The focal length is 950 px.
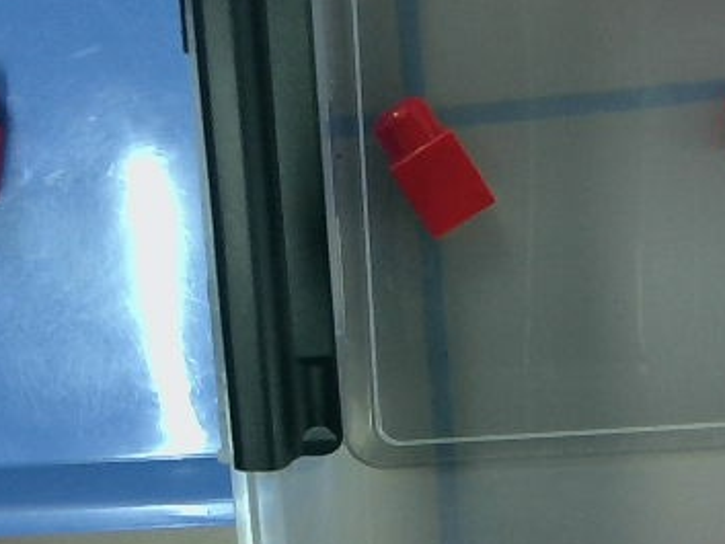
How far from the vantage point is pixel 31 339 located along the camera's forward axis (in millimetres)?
455

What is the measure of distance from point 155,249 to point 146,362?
0.183ft

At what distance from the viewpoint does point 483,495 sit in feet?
1.543

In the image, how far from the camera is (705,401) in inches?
18.22

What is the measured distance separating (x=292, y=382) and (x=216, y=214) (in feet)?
0.181

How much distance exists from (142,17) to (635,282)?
0.847 ft

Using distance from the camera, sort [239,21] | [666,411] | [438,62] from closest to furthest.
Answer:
1. [239,21]
2. [438,62]
3. [666,411]

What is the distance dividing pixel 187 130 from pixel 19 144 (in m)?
0.079

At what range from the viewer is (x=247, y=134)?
26.5 centimetres

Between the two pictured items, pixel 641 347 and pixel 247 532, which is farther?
pixel 641 347

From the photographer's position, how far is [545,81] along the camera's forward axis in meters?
0.433

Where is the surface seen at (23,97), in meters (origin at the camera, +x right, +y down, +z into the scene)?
(-0.157, -0.081, 0.432)

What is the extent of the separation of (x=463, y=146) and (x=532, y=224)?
0.056 m

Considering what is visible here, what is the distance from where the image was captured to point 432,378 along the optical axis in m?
0.458

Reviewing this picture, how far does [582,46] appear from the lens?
16.93 inches

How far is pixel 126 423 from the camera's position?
1.521 feet

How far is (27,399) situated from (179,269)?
0.328 ft

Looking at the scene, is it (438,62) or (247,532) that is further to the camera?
(438,62)

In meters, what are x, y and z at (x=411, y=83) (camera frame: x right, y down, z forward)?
(0.022, -0.086, 0.432)

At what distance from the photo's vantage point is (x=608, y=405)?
0.463 meters

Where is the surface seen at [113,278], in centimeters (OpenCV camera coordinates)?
(-11.8, 0.3, 45.0)

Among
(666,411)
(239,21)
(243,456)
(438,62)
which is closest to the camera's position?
(239,21)
